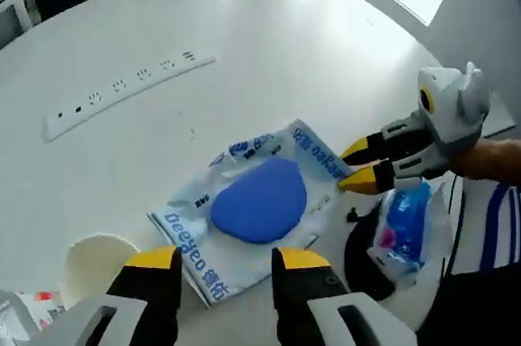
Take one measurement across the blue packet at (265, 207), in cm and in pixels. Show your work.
Actual size: about 7.9 cm
Opposite edges: (239, 175), (287, 233)
Size in the image = sqrt((287 - 239)^2 + (233 - 175)^2) = 75 px
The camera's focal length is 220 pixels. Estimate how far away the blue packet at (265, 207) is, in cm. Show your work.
Distance = focal length * actual size / size in the image = 220 * 7.9 / 75 = 23.2 cm
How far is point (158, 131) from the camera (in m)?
0.26
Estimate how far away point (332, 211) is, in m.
0.23
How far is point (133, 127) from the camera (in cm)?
25.8
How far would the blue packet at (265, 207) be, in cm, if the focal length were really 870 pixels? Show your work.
Distance = focal length * actual size / size in the image = 870 * 7.9 / 75 = 91.6 cm
